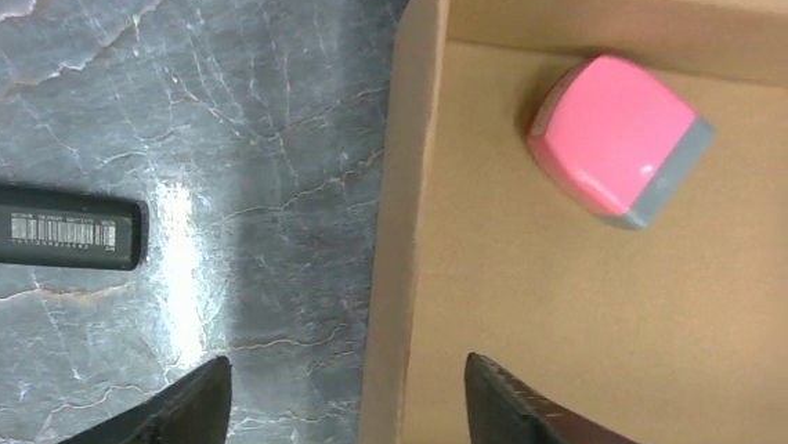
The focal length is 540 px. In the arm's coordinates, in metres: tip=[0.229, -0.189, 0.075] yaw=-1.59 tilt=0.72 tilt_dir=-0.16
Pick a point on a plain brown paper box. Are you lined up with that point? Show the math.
Plain brown paper box: pixel (651, 332)
Spot straight below the gripper: (329, 325)
Error right in the image ~ 0.132 m
Error up in the image ~ -0.005 m
Image right, in the arm's axes = (cos(yaw), sin(yaw)) = (cos(-1.59), sin(-1.59)) = (-0.019, -1.000)
Image up, in the arm's axes = (-sin(yaw), cos(yaw)) = (1.000, -0.019)
Move = error right * image right + error up * image up = 0.132 * (-0.019, -1.000) + (-0.005) * (1.000, -0.019) = (-0.008, -0.132) m
New position = tip + move = (0.229, -0.189) + (-0.008, -0.132) = (0.221, -0.321) m
Distance to move = sqrt((-0.008)**2 + (-0.132)**2) = 0.132 m
Lined up (within 0.02 m)? 0.132 >= 0.02, so no
